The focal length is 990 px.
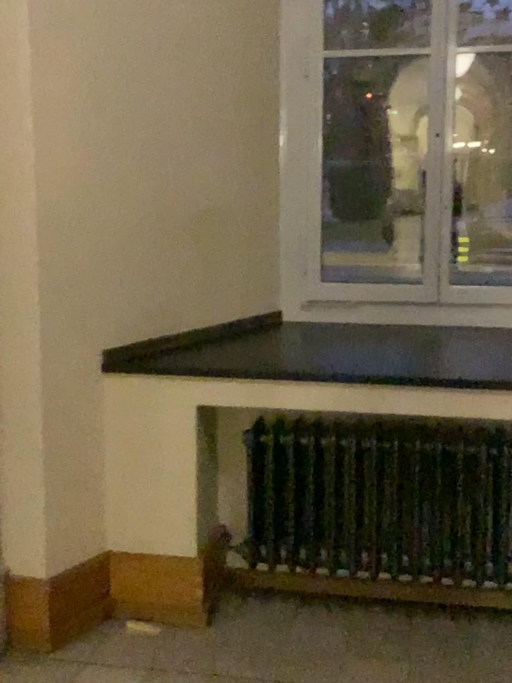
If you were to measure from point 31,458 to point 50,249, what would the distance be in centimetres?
67

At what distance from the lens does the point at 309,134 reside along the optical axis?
13.4ft

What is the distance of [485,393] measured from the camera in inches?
125

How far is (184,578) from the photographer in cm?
343

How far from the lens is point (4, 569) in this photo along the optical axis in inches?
126

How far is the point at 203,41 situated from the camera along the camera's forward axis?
3.68m

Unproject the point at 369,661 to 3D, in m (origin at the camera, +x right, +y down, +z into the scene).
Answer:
(0.36, 1.00, 3.16)

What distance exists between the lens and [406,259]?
4.16 metres

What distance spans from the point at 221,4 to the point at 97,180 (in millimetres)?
975

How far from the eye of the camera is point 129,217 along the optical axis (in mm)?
3443

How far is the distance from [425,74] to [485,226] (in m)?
0.67

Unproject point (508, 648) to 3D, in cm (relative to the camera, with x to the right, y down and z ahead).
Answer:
(81, 99, 325)

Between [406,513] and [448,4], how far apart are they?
203 cm

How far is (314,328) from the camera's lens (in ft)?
13.7

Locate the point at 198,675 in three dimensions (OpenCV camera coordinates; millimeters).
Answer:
(-176, 1020, 3067)

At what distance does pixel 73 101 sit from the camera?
3138mm
